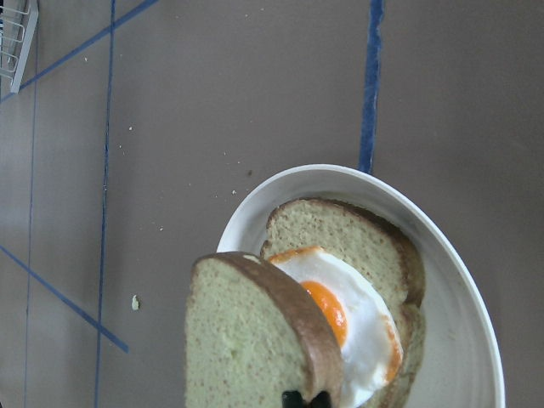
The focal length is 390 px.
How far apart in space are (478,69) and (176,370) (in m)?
0.358

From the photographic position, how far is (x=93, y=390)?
0.543 m

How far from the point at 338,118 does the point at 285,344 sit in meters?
0.151

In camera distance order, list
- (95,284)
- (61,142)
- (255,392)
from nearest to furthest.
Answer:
(255,392)
(95,284)
(61,142)

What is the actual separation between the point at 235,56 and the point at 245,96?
1.49 inches

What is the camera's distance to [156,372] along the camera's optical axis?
0.415 m

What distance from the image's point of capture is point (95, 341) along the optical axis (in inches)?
21.28

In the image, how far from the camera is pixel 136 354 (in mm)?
449

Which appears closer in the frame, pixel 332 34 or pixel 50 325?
pixel 332 34

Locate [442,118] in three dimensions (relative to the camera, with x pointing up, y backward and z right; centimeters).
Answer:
(4.3, -19.9, 8.6)

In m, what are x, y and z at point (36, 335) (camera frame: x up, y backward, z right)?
(-0.262, -0.773, -0.466)

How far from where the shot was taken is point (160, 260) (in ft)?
1.352

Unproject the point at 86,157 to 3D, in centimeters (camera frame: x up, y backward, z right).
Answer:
(6.7, -58.2, -27.6)

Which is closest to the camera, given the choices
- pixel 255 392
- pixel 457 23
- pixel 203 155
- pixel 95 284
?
pixel 255 392

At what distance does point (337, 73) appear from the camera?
248 mm

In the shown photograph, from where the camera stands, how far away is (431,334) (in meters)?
0.196

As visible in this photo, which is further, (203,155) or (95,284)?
(95,284)

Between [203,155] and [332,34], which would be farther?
[203,155]

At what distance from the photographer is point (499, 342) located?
178mm

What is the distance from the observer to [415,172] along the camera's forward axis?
0.209 metres

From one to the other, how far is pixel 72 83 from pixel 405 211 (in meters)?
0.616

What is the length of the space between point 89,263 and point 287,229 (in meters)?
0.438

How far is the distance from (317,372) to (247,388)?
0.033m
